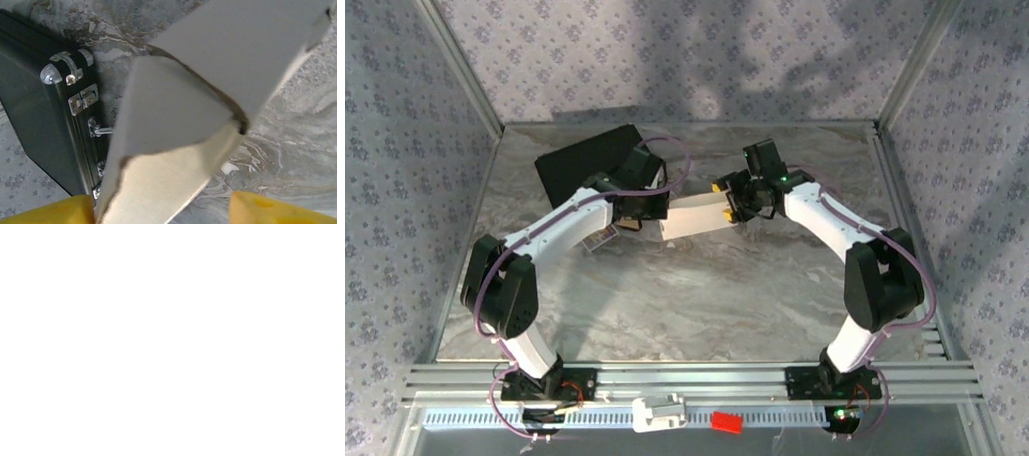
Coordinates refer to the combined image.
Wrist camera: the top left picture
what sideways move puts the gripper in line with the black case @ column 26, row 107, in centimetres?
left 18.4

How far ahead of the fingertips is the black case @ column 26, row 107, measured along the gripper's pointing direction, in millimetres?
254

